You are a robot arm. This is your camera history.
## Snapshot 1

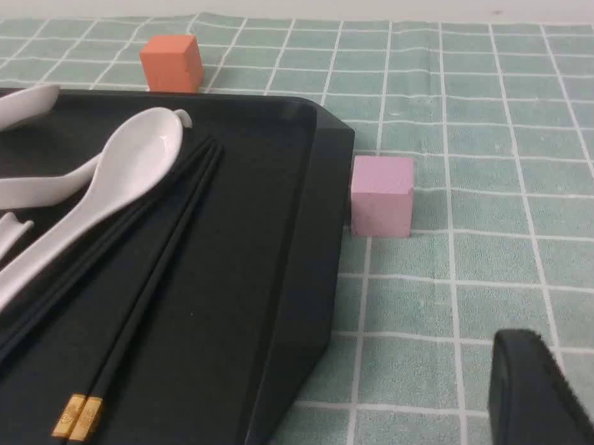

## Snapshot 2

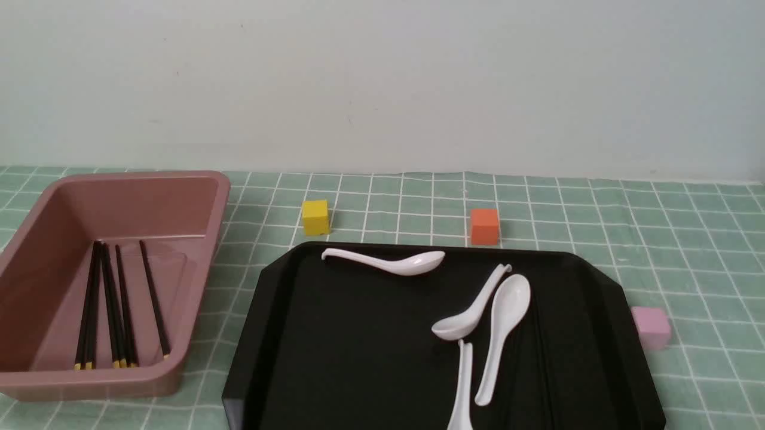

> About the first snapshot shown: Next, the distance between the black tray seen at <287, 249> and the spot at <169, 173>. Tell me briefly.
Somewhere around 11.1 cm.
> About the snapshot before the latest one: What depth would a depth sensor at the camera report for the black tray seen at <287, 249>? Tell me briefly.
Roughly 32.5 cm from the viewpoint.
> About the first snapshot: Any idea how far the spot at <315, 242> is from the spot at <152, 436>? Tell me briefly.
Estimated: 12.0 cm.
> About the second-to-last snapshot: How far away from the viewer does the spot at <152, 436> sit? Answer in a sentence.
The depth is 24.7 cm.
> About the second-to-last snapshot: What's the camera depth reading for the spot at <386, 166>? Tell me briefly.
Maybe 34.0 cm.
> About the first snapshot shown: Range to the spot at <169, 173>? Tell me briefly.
Depth: 38.7 cm.
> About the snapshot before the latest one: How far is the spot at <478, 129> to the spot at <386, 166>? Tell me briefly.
About 12.4 cm.
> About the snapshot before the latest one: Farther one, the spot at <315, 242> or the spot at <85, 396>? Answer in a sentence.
My answer is the spot at <315, 242>.
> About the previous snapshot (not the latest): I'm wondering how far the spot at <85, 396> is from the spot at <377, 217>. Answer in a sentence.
It's about 17.6 cm.
